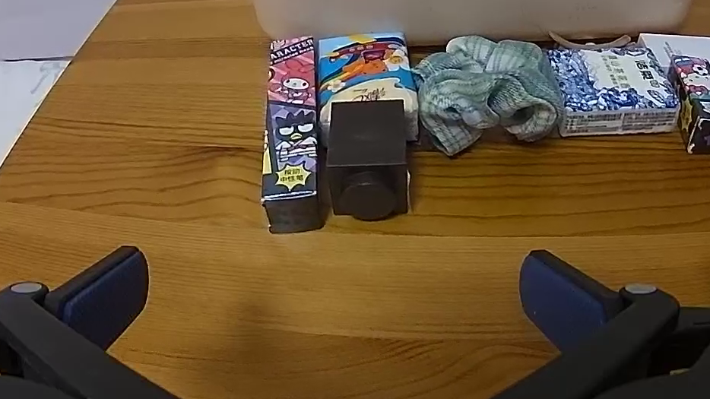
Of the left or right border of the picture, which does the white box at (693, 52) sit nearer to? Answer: right
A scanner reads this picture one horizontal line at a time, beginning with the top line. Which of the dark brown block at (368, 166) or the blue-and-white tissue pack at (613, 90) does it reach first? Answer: the blue-and-white tissue pack
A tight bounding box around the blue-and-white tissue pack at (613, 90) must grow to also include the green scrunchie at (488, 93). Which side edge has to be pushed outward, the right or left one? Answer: left
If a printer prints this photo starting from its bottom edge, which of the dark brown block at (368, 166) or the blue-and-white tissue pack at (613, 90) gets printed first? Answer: the dark brown block
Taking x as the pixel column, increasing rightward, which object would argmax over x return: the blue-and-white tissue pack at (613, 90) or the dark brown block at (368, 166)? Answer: the blue-and-white tissue pack
